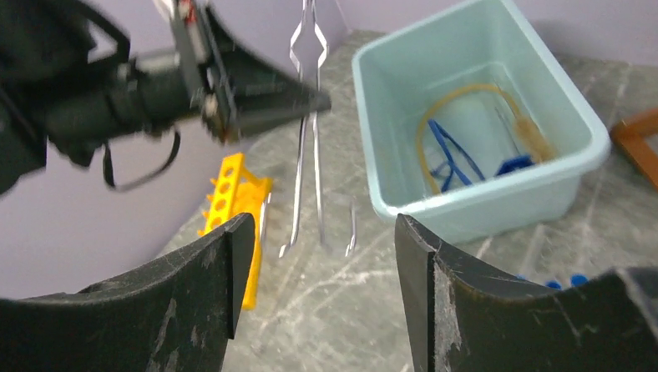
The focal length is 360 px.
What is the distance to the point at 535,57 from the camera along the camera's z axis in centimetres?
37.6

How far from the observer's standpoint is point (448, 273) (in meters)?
0.08

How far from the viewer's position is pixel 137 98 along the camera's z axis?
0.847ft

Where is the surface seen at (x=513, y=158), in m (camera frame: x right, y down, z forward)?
(0.220, -0.032, 0.425)

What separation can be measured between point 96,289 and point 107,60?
23.9cm

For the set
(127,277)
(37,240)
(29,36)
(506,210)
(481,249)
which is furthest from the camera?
(37,240)

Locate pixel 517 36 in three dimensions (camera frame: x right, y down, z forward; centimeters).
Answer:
(22.1, -17.6, 41.2)

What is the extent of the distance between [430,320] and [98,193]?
669 mm

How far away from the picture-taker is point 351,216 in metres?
0.55

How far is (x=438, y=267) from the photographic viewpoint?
0.286 ft

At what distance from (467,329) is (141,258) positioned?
2.510ft

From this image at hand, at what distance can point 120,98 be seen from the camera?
0.26m

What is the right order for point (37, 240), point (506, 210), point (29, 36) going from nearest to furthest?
1. point (29, 36)
2. point (506, 210)
3. point (37, 240)

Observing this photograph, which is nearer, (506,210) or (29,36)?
(29,36)

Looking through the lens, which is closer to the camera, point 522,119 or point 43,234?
point 522,119

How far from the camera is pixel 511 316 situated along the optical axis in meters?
0.05

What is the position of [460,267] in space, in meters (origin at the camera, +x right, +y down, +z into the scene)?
(0.032, 0.020, 0.087)

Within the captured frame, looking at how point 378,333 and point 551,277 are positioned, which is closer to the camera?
point 551,277

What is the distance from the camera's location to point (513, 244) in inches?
16.52

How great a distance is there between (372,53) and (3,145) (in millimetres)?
419

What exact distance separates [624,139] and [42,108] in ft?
1.82

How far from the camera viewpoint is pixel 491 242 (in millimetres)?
433

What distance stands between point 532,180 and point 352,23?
0.65 meters
